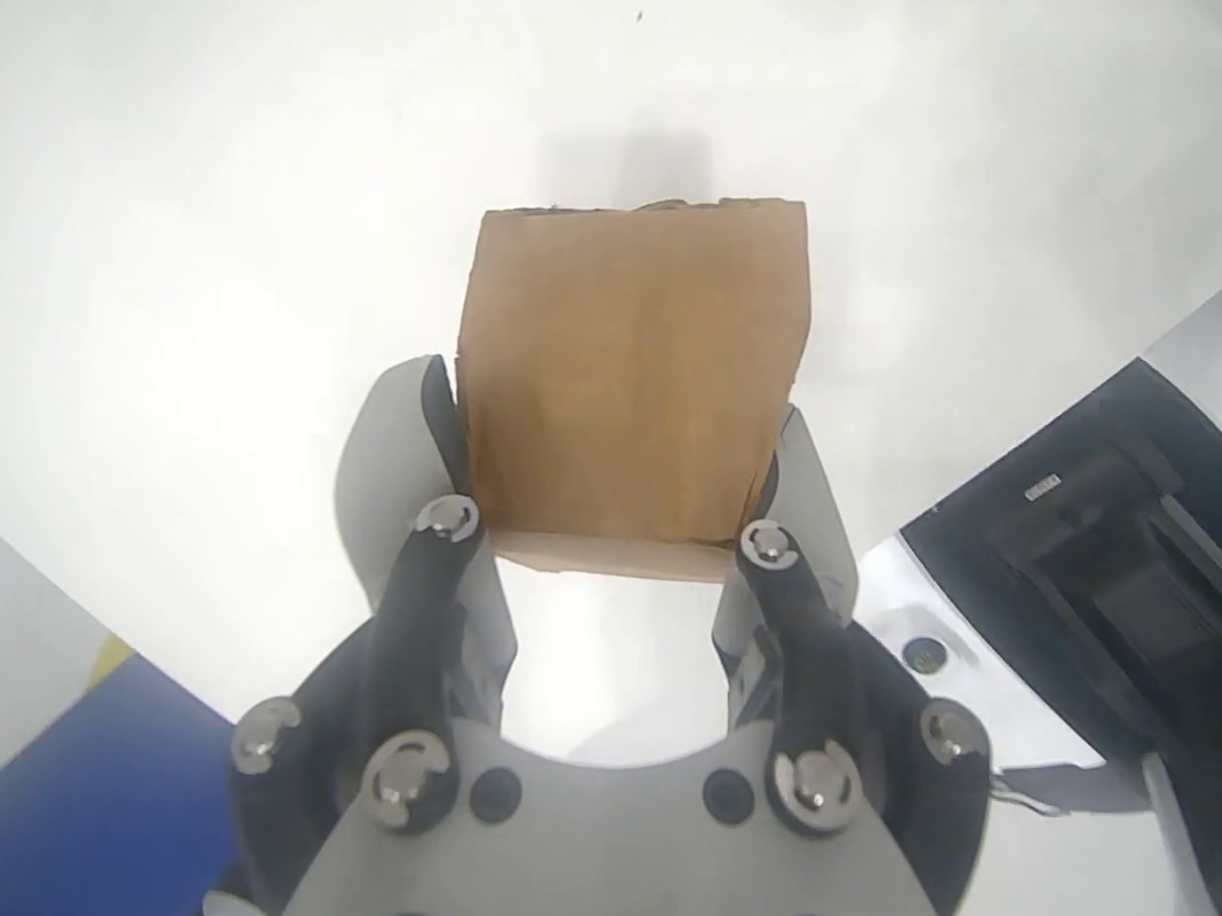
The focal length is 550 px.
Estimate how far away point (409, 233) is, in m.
0.249
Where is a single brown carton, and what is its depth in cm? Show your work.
Location: (643, 304)
Edge pixels: (633, 210), (633, 576)
Span in the image = 576 - 210 = 366 px
Real span ~ 8.1 cm
Distance from the camera = focal length * real span / span in the image = 550 * 8.1 / 366 = 12.2 cm
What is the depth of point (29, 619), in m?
1.583
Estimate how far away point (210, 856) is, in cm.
83.5
